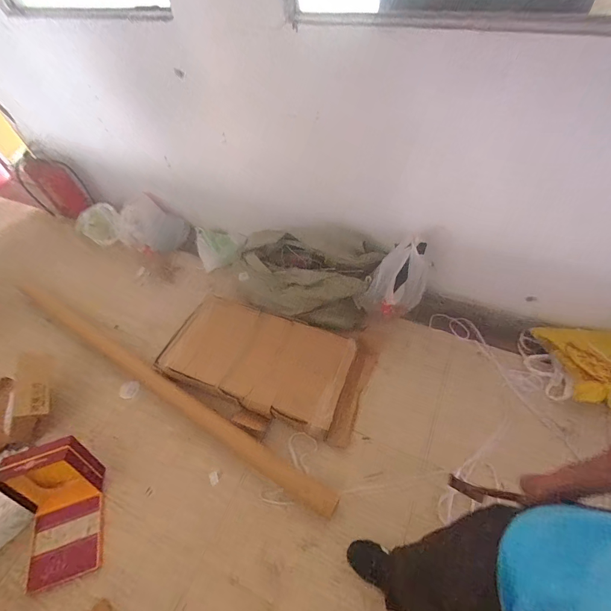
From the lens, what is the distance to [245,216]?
195.1 centimetres

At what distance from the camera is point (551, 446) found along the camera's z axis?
120.1 centimetres

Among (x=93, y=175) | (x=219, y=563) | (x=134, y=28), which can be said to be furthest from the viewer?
(x=93, y=175)

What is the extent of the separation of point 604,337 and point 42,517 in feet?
7.094

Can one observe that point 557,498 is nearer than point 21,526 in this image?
Yes

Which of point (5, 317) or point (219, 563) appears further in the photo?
point (5, 317)

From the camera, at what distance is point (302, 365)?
4.493ft

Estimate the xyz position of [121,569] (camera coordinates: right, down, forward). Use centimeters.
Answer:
(-59.9, 85.8, 109.7)

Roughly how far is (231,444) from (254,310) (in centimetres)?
58.5

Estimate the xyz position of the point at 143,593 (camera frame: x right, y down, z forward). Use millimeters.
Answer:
(-504, 896, 1049)

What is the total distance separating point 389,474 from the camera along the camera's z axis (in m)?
1.197

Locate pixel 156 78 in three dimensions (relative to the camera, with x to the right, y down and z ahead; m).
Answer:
(-0.624, -0.956, 1.416)

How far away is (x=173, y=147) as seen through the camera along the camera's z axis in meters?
1.678

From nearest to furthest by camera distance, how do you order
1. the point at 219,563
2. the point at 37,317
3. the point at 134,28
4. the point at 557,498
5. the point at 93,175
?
the point at 557,498, the point at 219,563, the point at 134,28, the point at 37,317, the point at 93,175

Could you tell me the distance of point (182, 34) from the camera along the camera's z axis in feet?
4.008

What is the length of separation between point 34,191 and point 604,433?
3.217 metres

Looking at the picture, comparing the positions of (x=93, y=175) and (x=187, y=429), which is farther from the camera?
(x=93, y=175)

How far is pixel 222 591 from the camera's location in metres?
1.029

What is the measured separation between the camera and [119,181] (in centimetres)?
200.4

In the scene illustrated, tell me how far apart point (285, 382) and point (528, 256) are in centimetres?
114.9

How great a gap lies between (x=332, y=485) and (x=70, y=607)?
2.896 feet

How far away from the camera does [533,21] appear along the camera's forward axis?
2.736 ft

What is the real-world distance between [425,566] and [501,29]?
4.447 ft
